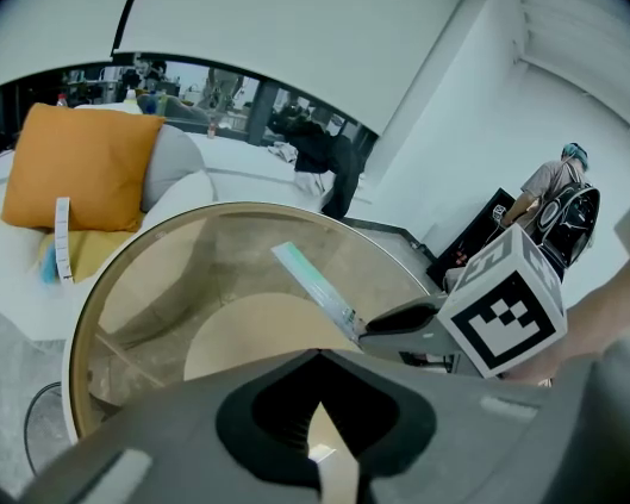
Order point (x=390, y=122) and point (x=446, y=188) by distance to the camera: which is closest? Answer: Point (x=390, y=122)
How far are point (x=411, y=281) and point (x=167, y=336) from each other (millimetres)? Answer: 732mm
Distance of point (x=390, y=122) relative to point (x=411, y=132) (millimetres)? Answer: 206mm
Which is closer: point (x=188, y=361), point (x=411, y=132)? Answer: Point (x=188, y=361)
